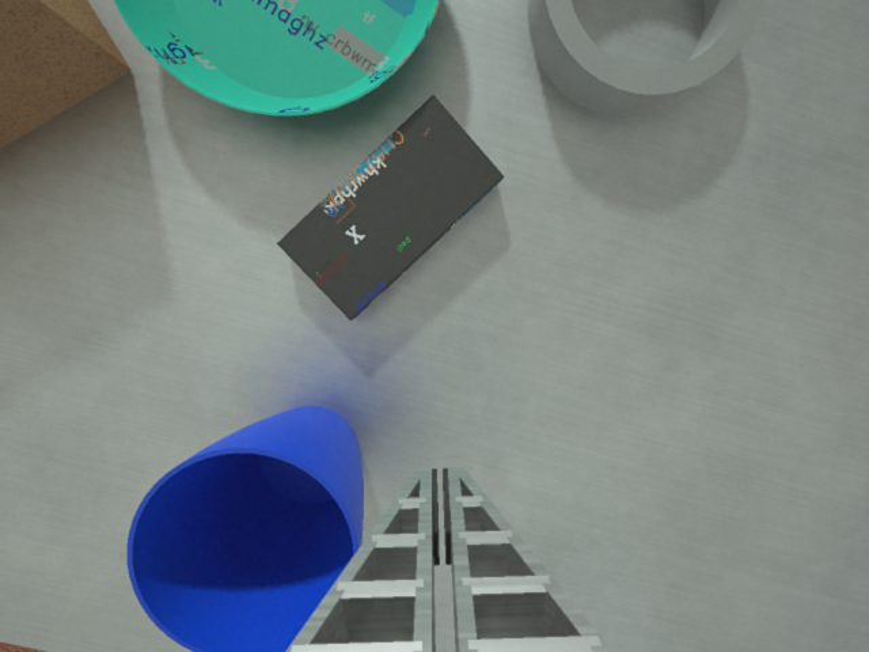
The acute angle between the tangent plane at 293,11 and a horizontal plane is 0 degrees.
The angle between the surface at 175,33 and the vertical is 43 degrees.
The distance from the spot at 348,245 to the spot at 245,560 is 13.9 cm.
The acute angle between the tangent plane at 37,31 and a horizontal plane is 90 degrees.
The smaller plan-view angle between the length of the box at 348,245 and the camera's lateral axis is 43 degrees.
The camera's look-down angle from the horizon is 84 degrees.
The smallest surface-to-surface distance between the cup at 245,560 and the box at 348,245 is 4.5 cm.
